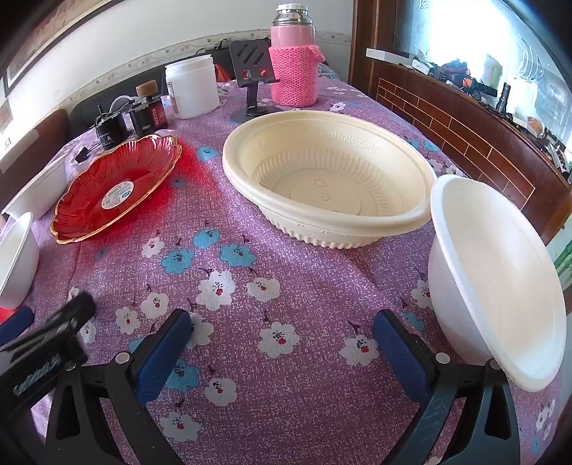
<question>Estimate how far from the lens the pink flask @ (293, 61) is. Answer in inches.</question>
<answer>~9 inches</answer>
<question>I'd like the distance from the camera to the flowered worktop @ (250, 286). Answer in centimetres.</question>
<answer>~12 centimetres</answer>
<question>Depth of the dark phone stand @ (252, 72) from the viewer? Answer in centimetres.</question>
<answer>~23 centimetres</answer>
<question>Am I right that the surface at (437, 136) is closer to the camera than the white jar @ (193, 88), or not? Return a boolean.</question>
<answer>false</answer>
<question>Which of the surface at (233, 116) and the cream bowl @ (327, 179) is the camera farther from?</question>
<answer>the surface at (233, 116)</answer>
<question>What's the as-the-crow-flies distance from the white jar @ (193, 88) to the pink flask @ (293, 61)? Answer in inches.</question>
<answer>~6 inches</answer>
